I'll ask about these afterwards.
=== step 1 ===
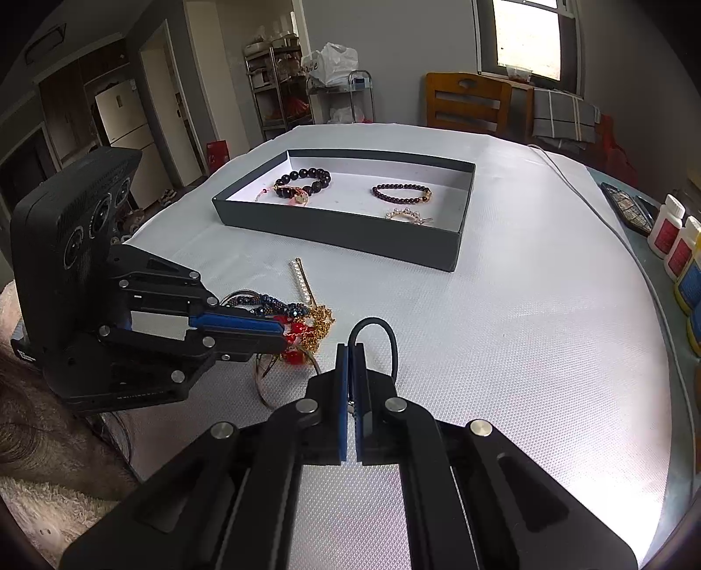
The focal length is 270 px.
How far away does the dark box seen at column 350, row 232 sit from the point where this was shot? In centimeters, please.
24.1
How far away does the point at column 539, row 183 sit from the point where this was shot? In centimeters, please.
32.9
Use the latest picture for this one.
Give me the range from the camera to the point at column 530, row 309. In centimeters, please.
18.2
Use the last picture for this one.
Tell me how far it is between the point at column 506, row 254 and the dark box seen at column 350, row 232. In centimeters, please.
15.3
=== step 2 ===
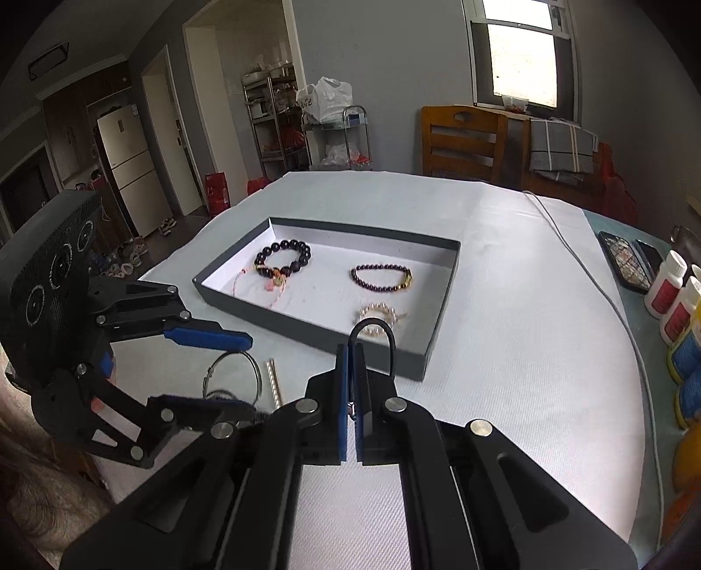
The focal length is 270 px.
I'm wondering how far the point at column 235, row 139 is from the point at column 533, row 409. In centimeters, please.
274.7
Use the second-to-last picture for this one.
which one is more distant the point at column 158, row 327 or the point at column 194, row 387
point at column 158, row 327
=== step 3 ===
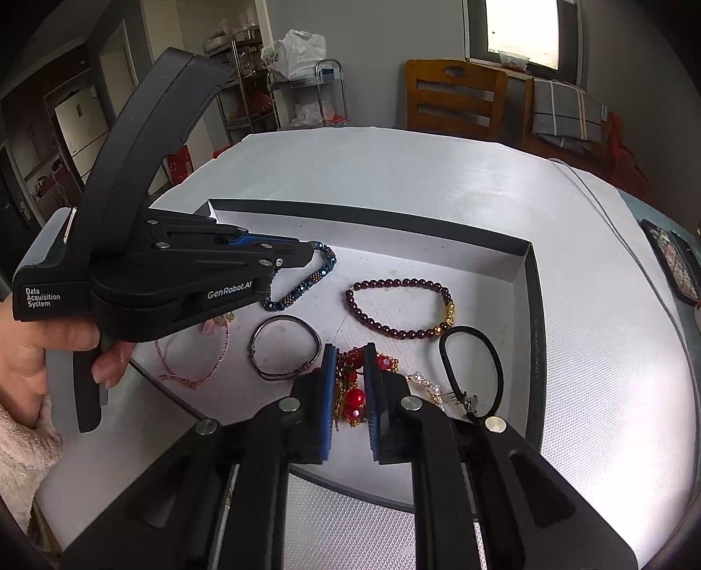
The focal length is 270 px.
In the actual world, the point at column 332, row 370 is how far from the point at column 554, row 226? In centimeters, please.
28.2
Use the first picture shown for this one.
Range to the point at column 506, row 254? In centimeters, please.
22.8
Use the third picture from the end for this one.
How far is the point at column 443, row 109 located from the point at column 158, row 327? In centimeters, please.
135.3
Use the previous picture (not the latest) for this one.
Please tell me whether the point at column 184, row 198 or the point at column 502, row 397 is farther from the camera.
point at column 184, row 198
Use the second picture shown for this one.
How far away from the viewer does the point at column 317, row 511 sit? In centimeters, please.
14.3
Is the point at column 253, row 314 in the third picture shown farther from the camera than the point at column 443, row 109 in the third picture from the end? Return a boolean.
false
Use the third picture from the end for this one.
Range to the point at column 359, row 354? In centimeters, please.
11.2
